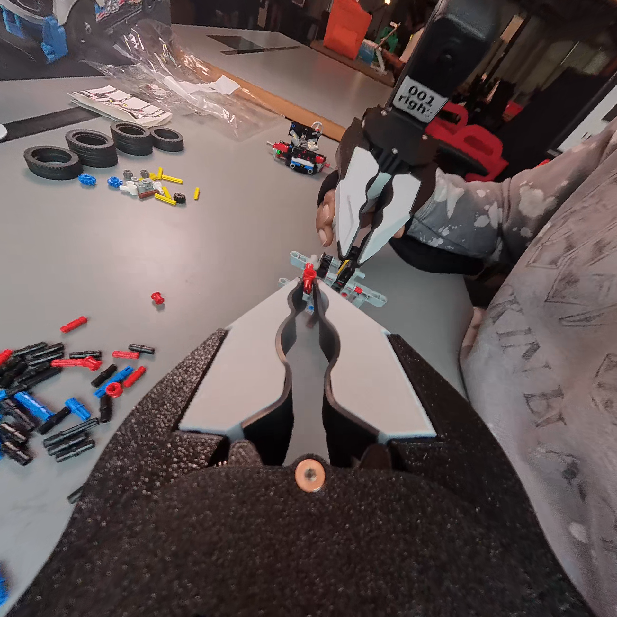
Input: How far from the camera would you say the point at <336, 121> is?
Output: 61.2cm
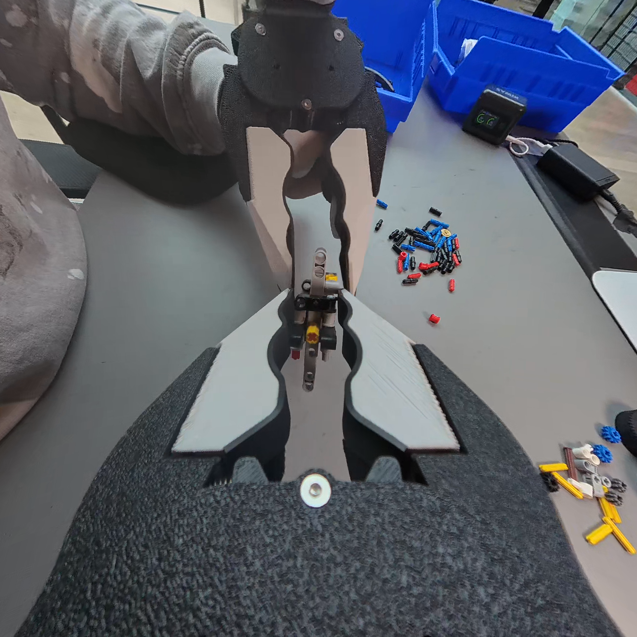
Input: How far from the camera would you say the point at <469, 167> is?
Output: 41.9cm
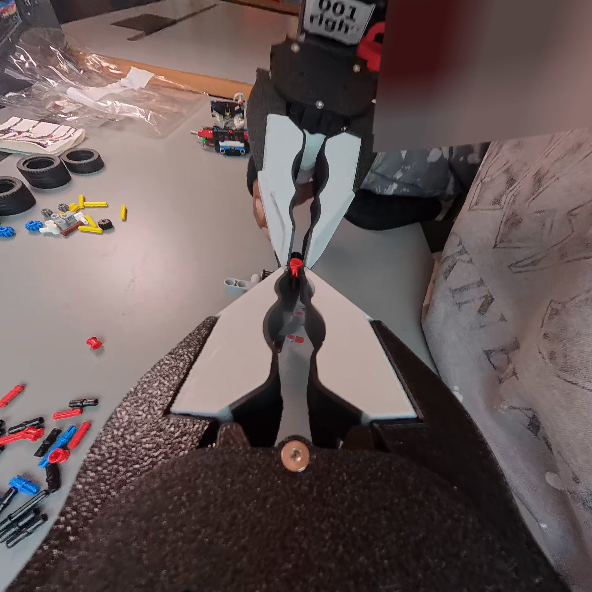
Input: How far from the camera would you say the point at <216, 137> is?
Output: 40.3cm
